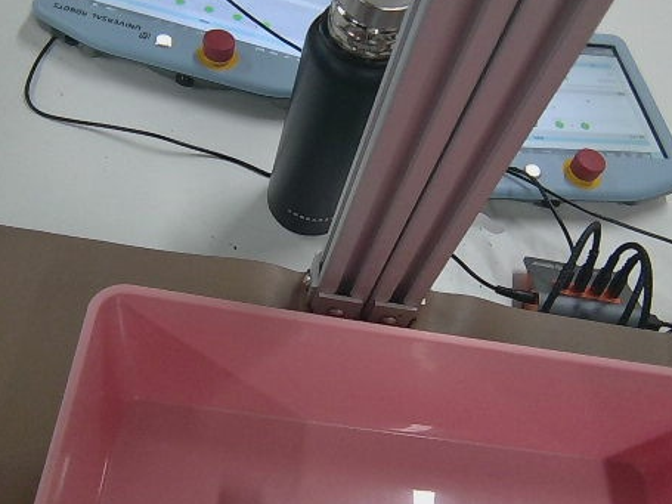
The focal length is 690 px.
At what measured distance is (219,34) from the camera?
24.57 inches

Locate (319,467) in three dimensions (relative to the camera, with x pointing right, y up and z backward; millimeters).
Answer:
(-9, -115, -362)

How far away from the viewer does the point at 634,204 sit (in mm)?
690

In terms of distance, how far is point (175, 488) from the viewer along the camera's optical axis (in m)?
0.34

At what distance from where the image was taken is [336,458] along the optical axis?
36.7 cm

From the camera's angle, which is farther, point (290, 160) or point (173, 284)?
point (290, 160)

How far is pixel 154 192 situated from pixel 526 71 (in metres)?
0.38

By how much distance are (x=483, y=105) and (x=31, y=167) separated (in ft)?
1.38

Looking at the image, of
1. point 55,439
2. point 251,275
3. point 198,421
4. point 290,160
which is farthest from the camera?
point 290,160

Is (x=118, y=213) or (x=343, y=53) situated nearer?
(x=343, y=53)

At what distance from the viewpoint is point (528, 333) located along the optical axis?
0.44 m

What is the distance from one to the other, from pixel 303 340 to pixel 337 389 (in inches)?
1.96

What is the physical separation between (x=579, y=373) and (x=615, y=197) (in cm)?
37.3

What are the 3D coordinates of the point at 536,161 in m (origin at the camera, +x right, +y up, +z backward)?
(0.187, 0.084, -0.648)

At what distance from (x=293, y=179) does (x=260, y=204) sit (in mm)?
65

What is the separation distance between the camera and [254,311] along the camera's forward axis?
296mm

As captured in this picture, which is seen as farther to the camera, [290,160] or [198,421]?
[290,160]

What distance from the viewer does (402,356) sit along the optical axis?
12.50 inches

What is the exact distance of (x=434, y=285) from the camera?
582 mm

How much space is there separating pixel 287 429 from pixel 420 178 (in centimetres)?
15.6

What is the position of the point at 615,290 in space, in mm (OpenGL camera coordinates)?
(232, -32, -575)

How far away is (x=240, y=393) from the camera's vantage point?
0.35 meters

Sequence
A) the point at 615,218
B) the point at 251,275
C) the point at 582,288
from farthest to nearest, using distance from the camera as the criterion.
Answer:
the point at 615,218, the point at 582,288, the point at 251,275
